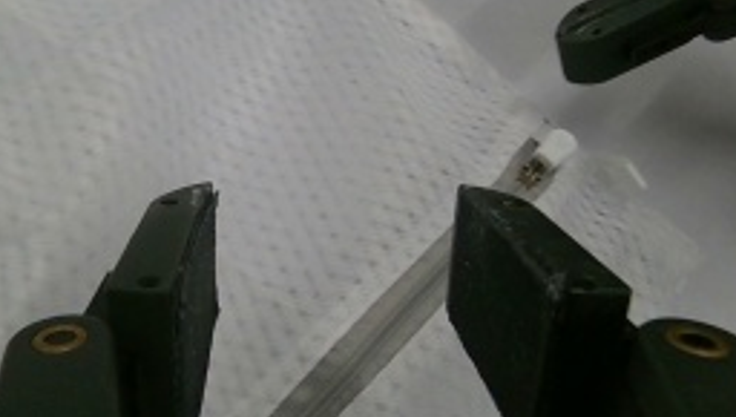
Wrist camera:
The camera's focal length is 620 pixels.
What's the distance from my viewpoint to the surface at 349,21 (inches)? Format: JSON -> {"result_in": 9.4}
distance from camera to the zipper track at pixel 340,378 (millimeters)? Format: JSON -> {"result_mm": 176}
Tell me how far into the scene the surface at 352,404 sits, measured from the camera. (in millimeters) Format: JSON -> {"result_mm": 174}
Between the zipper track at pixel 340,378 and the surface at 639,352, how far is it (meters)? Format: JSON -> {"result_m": 0.111}
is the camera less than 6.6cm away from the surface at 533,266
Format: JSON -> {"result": false}
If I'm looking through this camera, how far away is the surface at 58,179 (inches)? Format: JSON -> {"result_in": 6.4}
